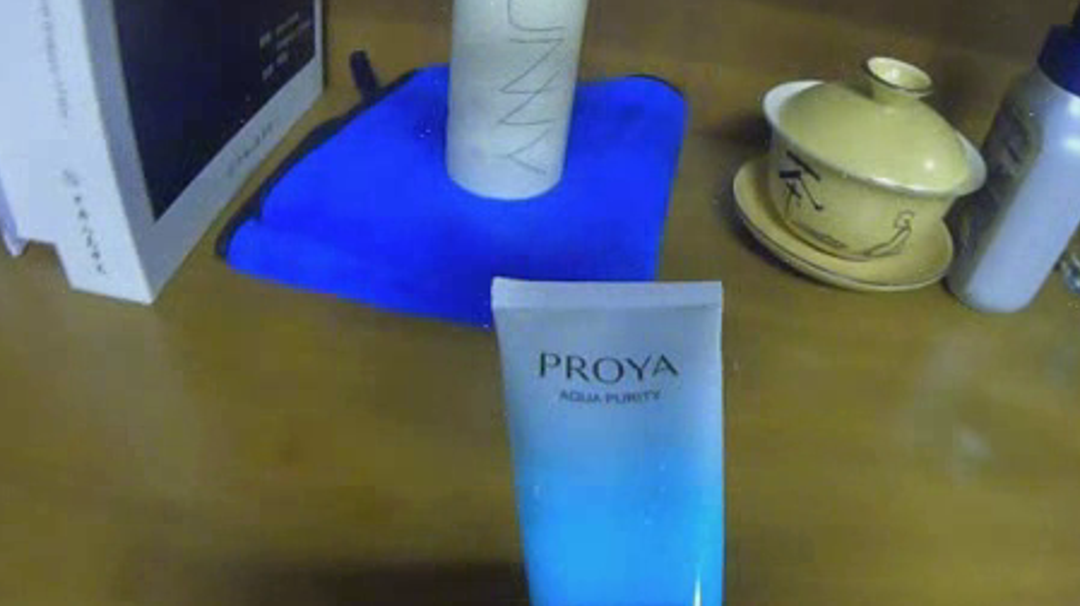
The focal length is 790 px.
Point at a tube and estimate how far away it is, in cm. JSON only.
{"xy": [612, 342], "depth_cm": 11.0}
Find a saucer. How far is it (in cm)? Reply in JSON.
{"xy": [910, 270], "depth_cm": 27.1}
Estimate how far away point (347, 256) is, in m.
0.232
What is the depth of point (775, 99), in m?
0.284
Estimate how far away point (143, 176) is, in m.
0.200
